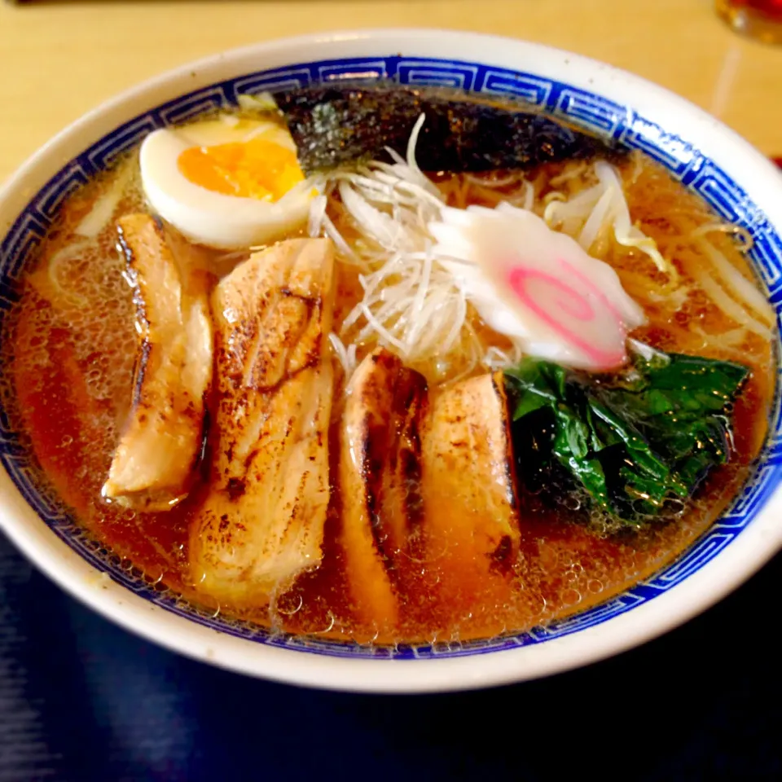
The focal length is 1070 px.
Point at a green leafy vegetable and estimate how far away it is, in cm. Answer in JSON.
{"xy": [626, 428], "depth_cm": 26.0}
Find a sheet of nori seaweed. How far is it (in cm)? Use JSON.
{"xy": [440, 138], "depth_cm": 30.2}
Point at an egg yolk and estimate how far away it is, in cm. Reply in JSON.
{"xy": [243, 168], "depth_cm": 29.9}
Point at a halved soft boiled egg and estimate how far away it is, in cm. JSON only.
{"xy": [226, 181], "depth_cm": 29.6}
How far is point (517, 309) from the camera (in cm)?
27.7
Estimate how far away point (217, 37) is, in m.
0.393
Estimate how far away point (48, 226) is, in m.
0.291
